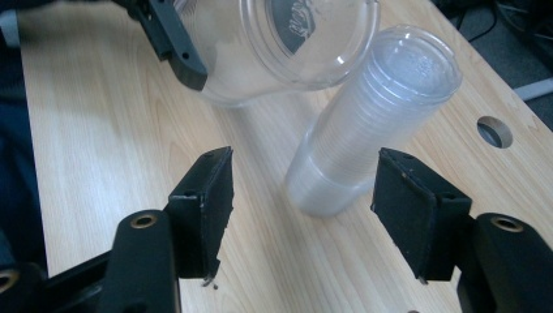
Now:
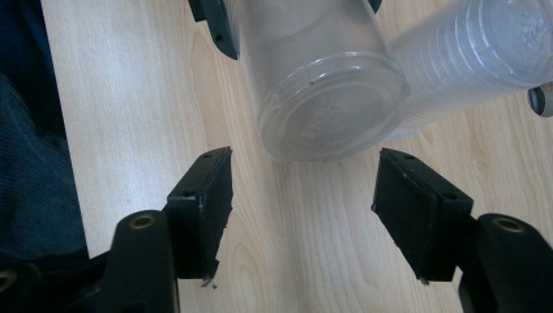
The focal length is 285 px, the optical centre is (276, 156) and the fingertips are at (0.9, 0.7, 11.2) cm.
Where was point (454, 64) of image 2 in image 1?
[378, 103]
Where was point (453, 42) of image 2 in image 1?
[367, 86]
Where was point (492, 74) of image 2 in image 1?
[405, 99]
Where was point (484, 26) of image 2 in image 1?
[381, 67]
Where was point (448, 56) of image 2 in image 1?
[370, 99]
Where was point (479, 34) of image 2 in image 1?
[380, 73]
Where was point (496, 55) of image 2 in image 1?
[399, 84]
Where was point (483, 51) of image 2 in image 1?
[388, 84]
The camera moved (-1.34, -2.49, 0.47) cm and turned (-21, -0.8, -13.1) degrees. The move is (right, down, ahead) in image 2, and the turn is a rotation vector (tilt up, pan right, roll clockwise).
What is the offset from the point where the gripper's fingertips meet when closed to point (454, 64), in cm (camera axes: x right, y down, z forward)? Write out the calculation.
Same point in image 1: (378, 103)
Lens distortion: small
With the camera's turn undone = (378, 103) rotated by (21, 0.8, 13.1) degrees = (420, 12)
Shift in y = 12 - 64 = -52 px
Pixels from centre = 12 - 156 = -144 px
Depth = (focal length × move down - pixels from centre × move ahead) / shift = (285 × (-2.49) - (-144) × 0.47) / (-52) = (-709.65 - (-67.68)) / (-52) = -641.97 / (-52) = 12.3 cm
Right of the camera = (x - centre x) × depth / focal length = (454 - 276) × 12.3 / 285 = 7.7 cm
Down from the camera = (y - centre y) × depth / focal length = (64 - 156) × 12.3 / 285 = -4.0 cm
From the fingertips = (right, down, depth) - fingertips = (7.7, -4.0, 12.3) - (0.9, 0.7, 11.2) = (6.8, -4.7, 1.1) cm
Would the fingertips close on that exact spot? no
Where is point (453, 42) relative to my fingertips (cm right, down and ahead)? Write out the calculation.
Same point in image 1: (367, 86)
Lens distortion: small
With the camera's turn undone = (367, 86) rotated by (21, 0.8, 13.1) degrees = (416, -12)
Shift in y = -12 - 42 = -54 px
Pixels from centre = -12 - 156 = -168 px
Depth = (focal length × move down - pixels from centre × move ahead) / shift = (285 × (-2.49) - (-168) × 0.47) / (-54) = (-709.65 - (-78.96)) / (-54) = -630.69 / (-54) = 11.7 cm
Right of the camera = (x - centre x) × depth / focal length = (453 - 276) × 11.7 / 285 = 7.3 cm
Down from the camera = (y - centre y) × depth / focal length = (42 - 156) × 11.7 / 285 = -4.7 cm
From the fingertips = (right, down, depth) - fingertips = (7.3, -4.7, 11.7) - (0.9, 0.7, 11.2) = (6.4, -5.4, 0.5) cm
Would the fingertips close on that exact spot? no
